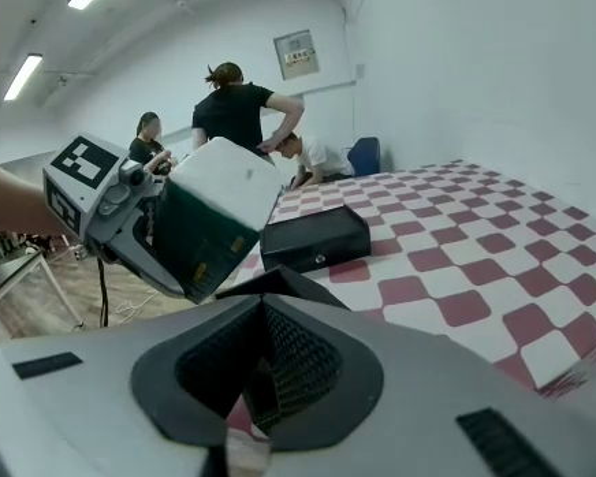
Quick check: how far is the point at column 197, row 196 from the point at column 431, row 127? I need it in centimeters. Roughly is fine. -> 153 centimeters
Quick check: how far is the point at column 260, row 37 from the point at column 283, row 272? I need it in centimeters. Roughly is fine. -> 296 centimeters
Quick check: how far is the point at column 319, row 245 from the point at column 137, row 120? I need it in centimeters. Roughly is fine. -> 366 centimeters
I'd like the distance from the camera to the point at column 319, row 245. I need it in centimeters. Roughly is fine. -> 45 centimeters
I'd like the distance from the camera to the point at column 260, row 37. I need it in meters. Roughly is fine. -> 1.80 meters
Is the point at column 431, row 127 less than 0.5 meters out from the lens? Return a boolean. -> false
